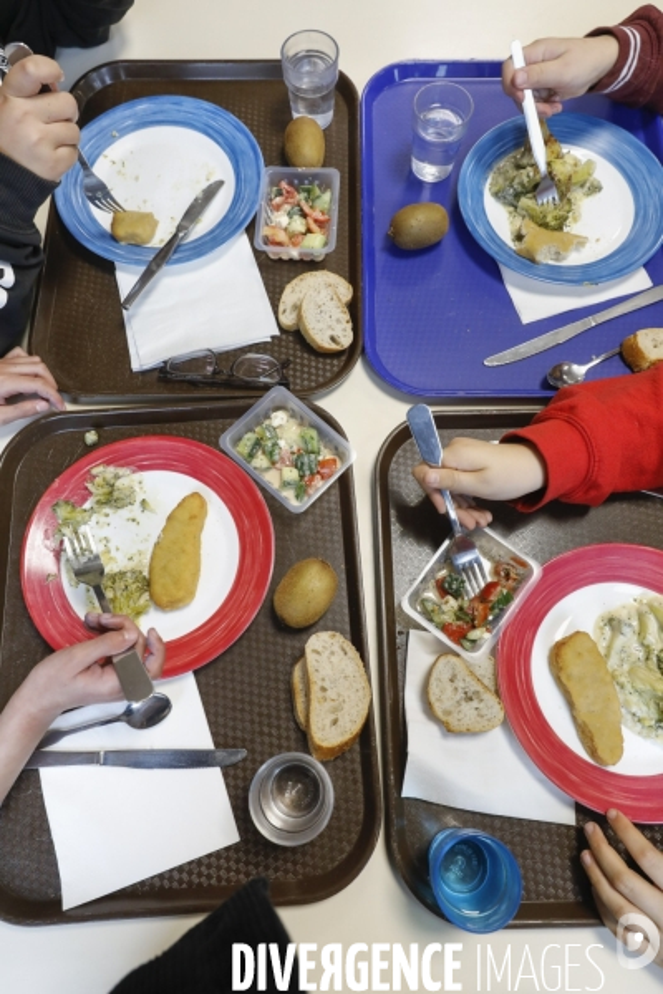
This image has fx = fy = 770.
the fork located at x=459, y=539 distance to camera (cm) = 73.1
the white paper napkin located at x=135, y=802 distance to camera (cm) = 66.3
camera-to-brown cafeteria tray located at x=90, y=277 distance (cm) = 86.7
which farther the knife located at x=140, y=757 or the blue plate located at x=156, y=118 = blue plate
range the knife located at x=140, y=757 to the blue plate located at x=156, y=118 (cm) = 72.7
